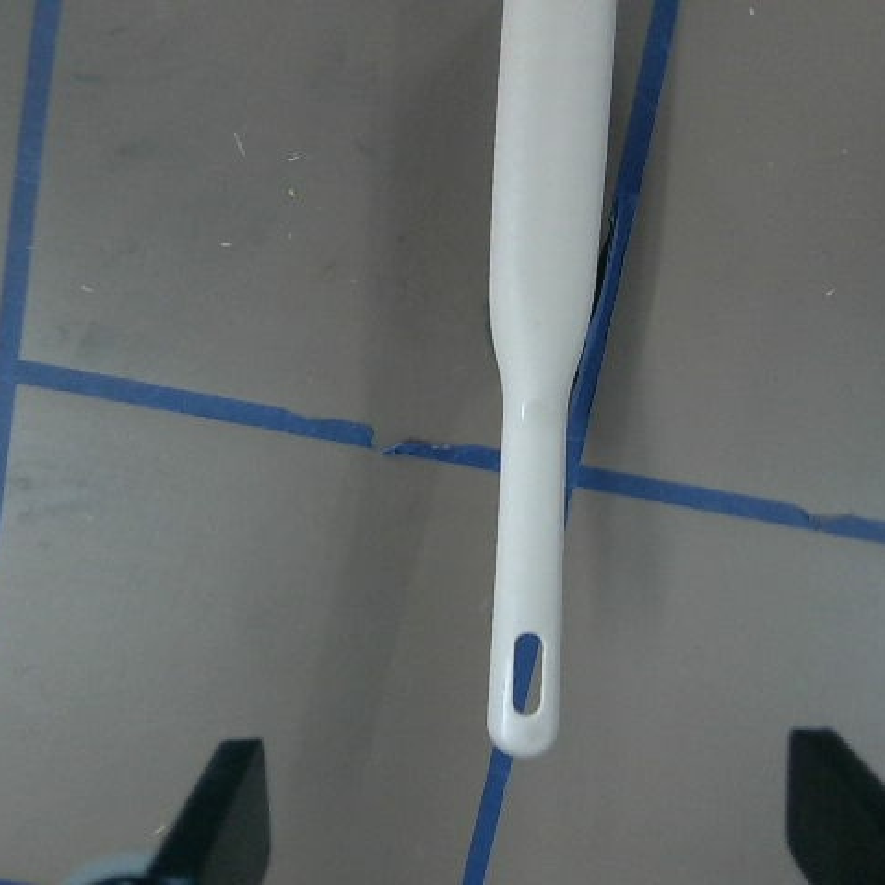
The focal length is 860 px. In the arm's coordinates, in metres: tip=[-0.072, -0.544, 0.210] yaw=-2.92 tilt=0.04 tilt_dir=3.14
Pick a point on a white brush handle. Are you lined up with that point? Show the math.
White brush handle: at (557, 41)
Going straight down, the gripper lands at: (468, 524)
Gap right in the image ≈ 0.032 m
Gap up in the image ≈ 0.178 m
Image right, in the arm's axes = (cos(yaw), sin(yaw)) = (cos(-2.92), sin(-2.92)) = (-0.976, -0.220)
Image up, in the arm's axes = (-sin(yaw), cos(yaw)) = (0.220, -0.976)
Move = gap right · image right + gap up · image up = 0.032 · (-0.976, -0.220) + 0.178 · (0.220, -0.976) = (0.008, -0.181) m
Goal = tip + move = (-0.072, -0.544) + (0.008, -0.181) = (-0.064, -0.725) m
Length of the move = √(0.008² + (-0.181)²) = 0.181 m
Lined up (within 0.02 m)? 0.181 ≥ 0.02, so no
